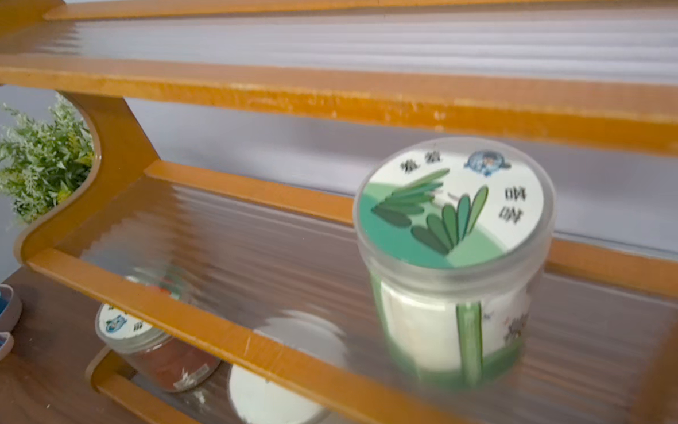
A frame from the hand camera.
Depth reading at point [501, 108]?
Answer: approx. 9.6 cm
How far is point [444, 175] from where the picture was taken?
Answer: approx. 16.9 cm
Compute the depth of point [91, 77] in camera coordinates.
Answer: approx. 17.8 cm
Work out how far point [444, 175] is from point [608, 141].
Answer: approx. 8.4 cm
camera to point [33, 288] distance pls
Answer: approx. 59.6 cm
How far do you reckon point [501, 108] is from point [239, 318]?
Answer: approx. 20.6 cm
